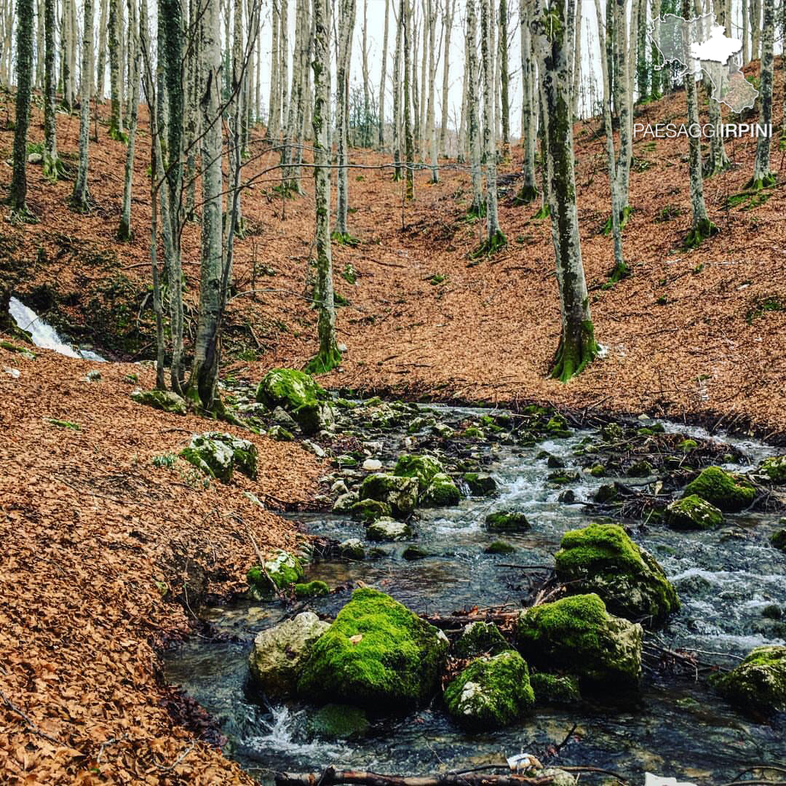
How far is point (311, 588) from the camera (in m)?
4.871
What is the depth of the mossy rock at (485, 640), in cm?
388.7
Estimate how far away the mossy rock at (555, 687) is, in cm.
355.1
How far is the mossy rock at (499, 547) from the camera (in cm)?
573.8
